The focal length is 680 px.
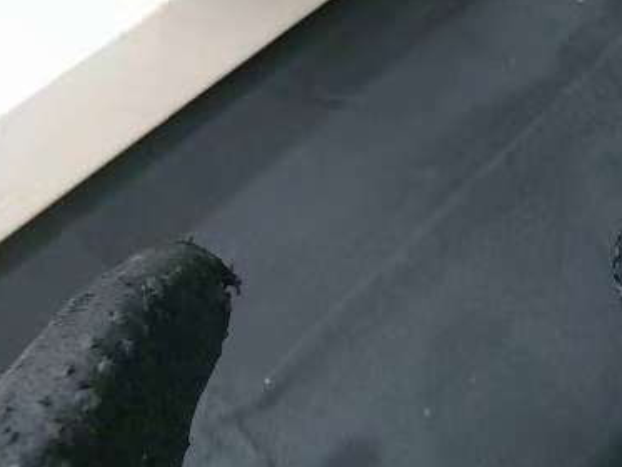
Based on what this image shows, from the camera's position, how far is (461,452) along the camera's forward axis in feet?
0.585

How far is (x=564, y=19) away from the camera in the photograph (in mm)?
232

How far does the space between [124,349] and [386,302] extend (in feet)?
0.455

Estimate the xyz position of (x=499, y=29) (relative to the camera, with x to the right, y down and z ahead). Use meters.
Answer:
(0.069, -0.075, 0.238)

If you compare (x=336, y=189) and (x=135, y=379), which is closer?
(x=135, y=379)

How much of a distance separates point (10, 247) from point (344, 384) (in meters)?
0.123

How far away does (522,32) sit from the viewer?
0.770 ft

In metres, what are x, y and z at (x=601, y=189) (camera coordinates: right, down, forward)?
(0.089, -0.014, 0.199)

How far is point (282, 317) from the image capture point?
0.208 meters

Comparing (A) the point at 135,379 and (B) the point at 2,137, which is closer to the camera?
(A) the point at 135,379

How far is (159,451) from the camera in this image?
0.260 feet

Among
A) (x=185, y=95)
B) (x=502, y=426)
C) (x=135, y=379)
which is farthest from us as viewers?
(x=185, y=95)

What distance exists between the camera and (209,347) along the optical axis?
0.096 m

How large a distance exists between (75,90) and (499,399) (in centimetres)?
15.2

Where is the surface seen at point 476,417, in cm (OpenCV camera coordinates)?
(4.5, 5.0, 18.1)

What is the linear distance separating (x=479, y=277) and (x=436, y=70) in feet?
0.265

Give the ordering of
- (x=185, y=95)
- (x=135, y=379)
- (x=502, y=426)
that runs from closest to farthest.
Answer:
(x=135, y=379), (x=502, y=426), (x=185, y=95)

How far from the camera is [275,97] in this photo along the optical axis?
24.5cm

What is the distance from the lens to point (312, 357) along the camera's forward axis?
7.93 inches

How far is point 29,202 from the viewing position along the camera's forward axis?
8.87 inches

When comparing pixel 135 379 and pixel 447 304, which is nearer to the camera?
pixel 135 379

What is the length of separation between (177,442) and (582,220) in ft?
0.492

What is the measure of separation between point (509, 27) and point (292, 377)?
0.145 meters
